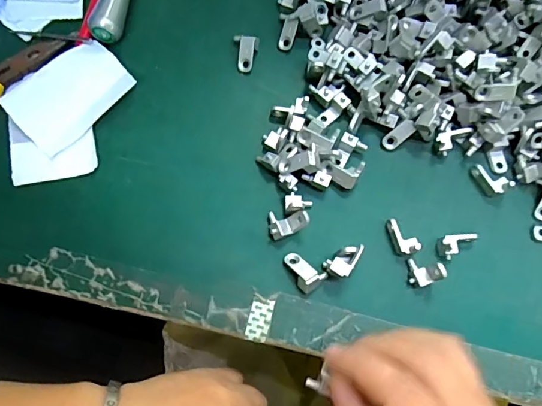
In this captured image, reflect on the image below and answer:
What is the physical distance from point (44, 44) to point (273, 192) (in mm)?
185

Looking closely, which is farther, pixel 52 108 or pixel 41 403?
pixel 52 108

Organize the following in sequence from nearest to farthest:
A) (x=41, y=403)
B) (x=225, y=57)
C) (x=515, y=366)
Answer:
1. (x=41, y=403)
2. (x=515, y=366)
3. (x=225, y=57)

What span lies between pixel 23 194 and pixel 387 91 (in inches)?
9.29

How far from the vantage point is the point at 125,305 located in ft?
0.847

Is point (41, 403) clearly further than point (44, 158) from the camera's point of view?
No

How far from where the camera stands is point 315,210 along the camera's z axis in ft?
0.925

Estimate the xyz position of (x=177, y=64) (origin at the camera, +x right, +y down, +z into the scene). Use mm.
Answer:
(-62, -92, 297)

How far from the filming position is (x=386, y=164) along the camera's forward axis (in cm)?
29.2

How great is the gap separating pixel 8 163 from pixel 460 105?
0.287 metres

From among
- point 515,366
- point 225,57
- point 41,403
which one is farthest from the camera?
point 225,57

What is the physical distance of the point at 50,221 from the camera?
0.267 meters

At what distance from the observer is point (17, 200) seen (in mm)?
269

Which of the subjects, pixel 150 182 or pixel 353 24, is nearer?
pixel 150 182

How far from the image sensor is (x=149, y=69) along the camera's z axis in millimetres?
294

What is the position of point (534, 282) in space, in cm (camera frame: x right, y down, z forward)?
(15.6, 4.7, 27.9)

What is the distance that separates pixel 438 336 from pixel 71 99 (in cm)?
25.3

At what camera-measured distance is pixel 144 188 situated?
27.5 centimetres

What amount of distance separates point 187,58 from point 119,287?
0.156 m

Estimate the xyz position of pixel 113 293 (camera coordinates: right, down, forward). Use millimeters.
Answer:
(-93, 53, 259)

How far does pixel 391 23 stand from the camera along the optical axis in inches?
11.44

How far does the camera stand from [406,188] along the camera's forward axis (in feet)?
0.940

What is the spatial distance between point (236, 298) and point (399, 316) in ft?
0.311
